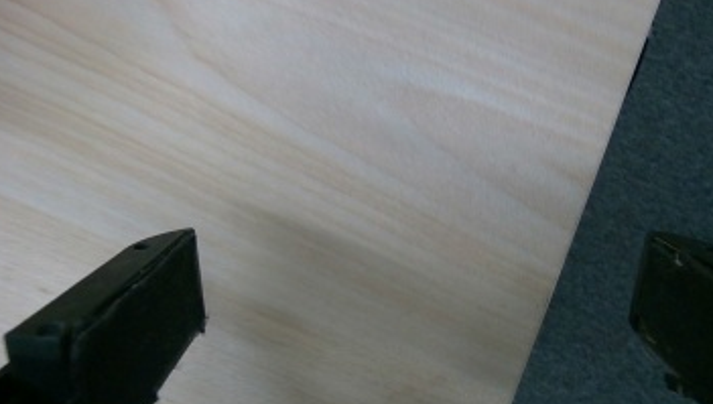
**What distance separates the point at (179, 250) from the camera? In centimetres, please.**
8.1

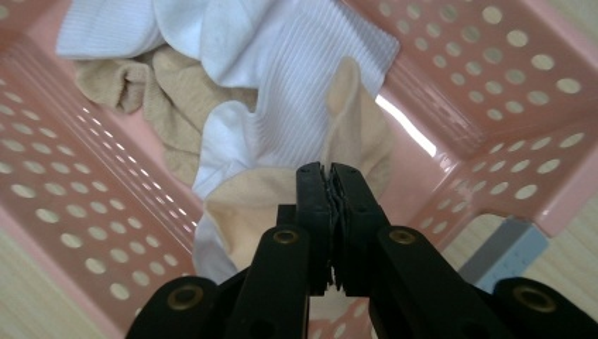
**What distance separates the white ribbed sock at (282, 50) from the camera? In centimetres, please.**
17.5

